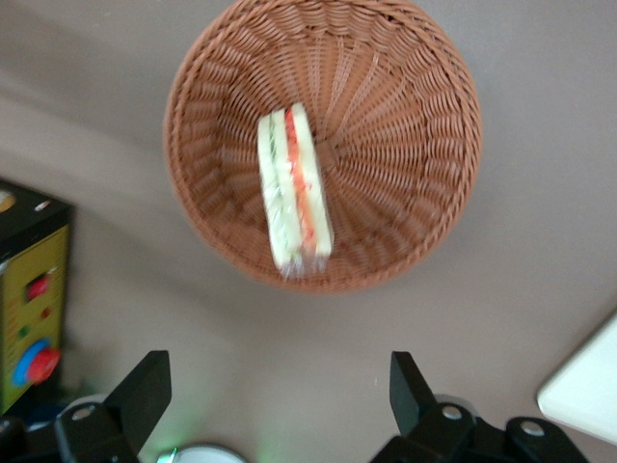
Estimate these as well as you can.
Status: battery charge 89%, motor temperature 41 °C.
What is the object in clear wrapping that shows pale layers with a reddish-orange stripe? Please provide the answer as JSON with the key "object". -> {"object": "sandwich"}
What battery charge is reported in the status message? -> 89%
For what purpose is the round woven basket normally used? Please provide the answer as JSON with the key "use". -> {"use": "holding or carrying items such as food"}
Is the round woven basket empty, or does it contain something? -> The basket contains a single item.
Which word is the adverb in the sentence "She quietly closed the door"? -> The adverb in the sentence is "quietly".
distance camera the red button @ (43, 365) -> Approximately 18.5 inches
